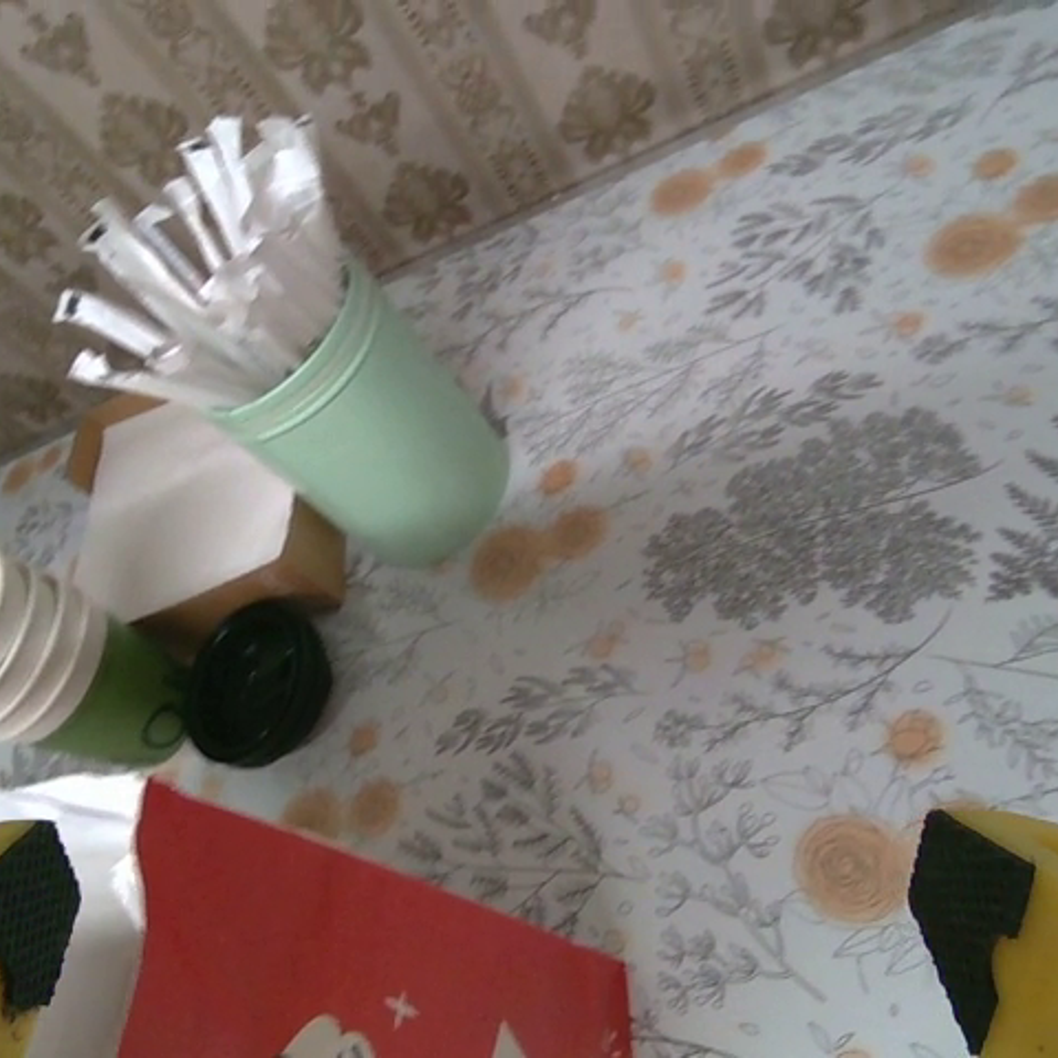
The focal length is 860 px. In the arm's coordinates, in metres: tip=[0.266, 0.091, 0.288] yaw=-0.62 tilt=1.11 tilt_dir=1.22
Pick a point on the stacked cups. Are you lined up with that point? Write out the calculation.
Stacked cups: at (5, 651)
Going straight down, the gripper lands at: (875, 1026)
Gap right in the image ≈ -0.319 m
Gap up in the image ≈ 0.157 m
Image right, in the arm's axes = (cos(yaw), sin(yaw)) = (cos(-0.62), sin(-0.62)) = (0.814, -0.581)
Image up, in the arm's axes = (-sin(yaw), cos(yaw)) = (0.581, 0.814)
Move = gap right * image right + gap up * image up = -0.319 * (0.814, -0.581) + 0.157 * (0.581, 0.814) = (-0.168, 0.313) m
Goal = tip + move = (0.266, 0.091) + (-0.168, 0.313) = (0.098, 0.404) m
Length of the move = sqrt((-0.168)^2 + 0.313^2) = 0.355 m
Lined up (within 0.02 m)? 0.355 >= 0.02, so no
